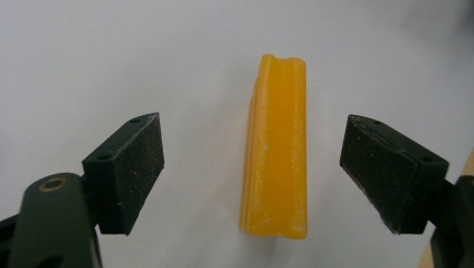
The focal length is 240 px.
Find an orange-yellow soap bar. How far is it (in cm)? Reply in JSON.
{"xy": [274, 209], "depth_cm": 12.5}
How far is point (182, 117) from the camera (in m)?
0.209
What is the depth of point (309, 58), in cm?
23.7
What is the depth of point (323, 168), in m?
0.202
